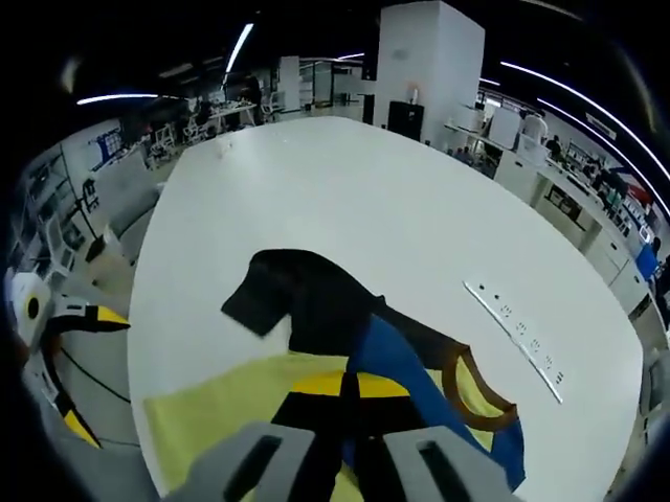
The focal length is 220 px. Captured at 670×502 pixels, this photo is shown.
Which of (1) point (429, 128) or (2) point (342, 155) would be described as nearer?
(2) point (342, 155)

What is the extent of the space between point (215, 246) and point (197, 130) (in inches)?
195.82

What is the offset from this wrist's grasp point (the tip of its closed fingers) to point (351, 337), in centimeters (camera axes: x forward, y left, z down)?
(13.5, 0.3, 2.9)

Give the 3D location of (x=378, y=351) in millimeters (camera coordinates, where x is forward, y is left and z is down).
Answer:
(117, -19, 47)

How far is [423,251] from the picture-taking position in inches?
14.98

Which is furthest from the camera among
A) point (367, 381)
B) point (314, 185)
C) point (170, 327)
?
point (314, 185)

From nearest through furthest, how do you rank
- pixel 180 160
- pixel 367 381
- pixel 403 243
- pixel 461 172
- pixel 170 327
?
pixel 367 381, pixel 170 327, pixel 403 243, pixel 461 172, pixel 180 160

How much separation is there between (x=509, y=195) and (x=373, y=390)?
871mm

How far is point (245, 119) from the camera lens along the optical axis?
355.4 centimetres

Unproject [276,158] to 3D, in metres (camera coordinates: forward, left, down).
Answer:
(0.680, 0.237, -0.388)

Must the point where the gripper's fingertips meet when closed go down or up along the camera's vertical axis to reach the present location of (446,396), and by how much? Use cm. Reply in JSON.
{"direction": "down", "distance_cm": 9.6}

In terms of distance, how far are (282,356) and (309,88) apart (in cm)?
603.2

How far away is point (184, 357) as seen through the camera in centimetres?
22.5

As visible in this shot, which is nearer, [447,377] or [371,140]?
[447,377]

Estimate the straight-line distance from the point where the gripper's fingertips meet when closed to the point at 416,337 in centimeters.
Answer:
16.3

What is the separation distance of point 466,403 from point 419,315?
140 millimetres

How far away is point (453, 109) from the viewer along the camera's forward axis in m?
1.708

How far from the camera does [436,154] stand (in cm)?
81.9

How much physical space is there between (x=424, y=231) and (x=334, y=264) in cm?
21.2

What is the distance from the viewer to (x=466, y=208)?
503 mm

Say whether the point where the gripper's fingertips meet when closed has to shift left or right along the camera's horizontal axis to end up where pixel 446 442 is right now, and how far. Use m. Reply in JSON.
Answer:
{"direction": "right", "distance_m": 0.020}

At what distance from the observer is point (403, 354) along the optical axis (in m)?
0.118

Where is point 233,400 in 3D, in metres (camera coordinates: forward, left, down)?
(0.199, 0.127, 0.152)

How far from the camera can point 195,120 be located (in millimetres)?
3064

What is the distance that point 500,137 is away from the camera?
137.6 centimetres

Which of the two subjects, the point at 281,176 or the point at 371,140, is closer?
the point at 281,176

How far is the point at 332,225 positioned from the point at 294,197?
0.475 feet
